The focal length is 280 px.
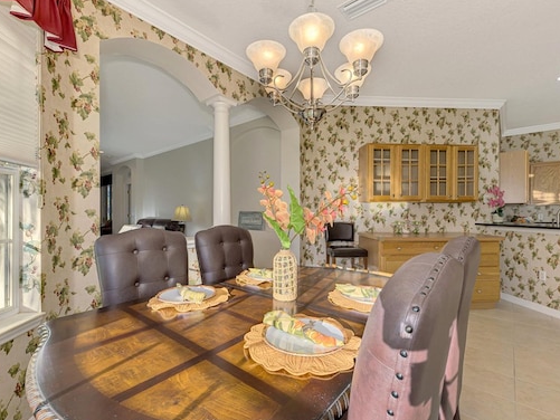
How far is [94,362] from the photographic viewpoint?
75 cm

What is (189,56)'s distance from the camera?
7.64 feet

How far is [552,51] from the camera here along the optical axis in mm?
2694

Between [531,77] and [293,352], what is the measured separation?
13.4ft

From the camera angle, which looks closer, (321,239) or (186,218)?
(321,239)

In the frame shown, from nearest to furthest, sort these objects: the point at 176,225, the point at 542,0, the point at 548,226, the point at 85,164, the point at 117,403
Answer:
the point at 117,403
the point at 85,164
the point at 542,0
the point at 548,226
the point at 176,225

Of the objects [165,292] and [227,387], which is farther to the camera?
[165,292]

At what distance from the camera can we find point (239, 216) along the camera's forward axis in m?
4.73

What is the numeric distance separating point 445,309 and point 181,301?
3.33ft

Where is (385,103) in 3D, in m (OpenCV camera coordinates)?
(1.38, -1.42, 3.79)

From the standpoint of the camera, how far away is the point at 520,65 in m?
2.92

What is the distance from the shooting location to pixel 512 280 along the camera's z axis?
12.1 feet

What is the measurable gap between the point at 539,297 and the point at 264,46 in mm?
4063

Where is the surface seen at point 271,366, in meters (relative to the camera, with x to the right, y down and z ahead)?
(-0.03, 0.41, 0.74)

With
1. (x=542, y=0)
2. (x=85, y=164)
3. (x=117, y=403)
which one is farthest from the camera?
(x=542, y=0)

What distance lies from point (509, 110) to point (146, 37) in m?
4.92

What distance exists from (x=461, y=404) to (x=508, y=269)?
2.69m

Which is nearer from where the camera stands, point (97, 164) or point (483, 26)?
point (97, 164)

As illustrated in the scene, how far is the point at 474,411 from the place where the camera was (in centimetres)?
174

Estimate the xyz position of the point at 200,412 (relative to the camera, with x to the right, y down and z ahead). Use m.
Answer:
(-0.16, 0.42, 0.57)

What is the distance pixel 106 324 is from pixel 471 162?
4.20 meters

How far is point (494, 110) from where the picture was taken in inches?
155

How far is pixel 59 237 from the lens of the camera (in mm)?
1550
